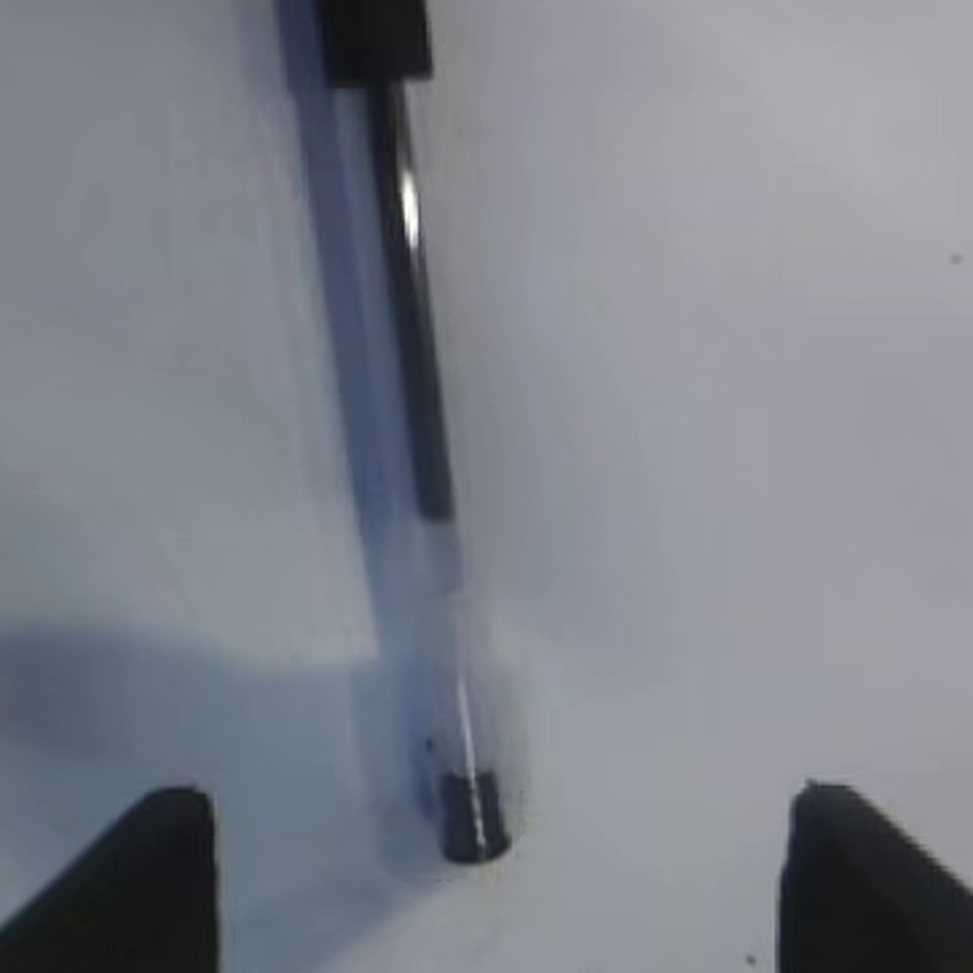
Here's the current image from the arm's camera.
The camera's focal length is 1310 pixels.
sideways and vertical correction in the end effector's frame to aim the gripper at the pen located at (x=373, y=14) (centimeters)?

Move the gripper 1.2 centimeters to the left and 7.4 centimeters up.

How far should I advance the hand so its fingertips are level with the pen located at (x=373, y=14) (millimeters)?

Looks like 30 millimeters.

